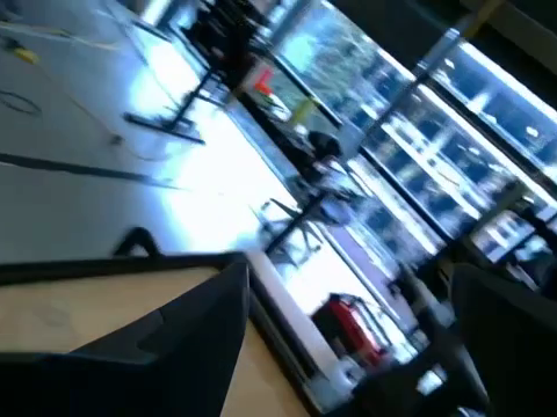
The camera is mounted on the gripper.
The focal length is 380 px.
From the camera, how far is the spot at 196,37?
A) 462cm
B) 188cm
C) 295cm
D) 120cm
C
How far would I have to move to get from the spot at 421,301 to the spot at 215,168 in a straight line?
A) 1173cm
B) 244cm
C) 111cm
D) 534cm
B
Which is more close to camera, the spot at 490,16 or the spot at 258,277?
A) the spot at 258,277
B) the spot at 490,16
A
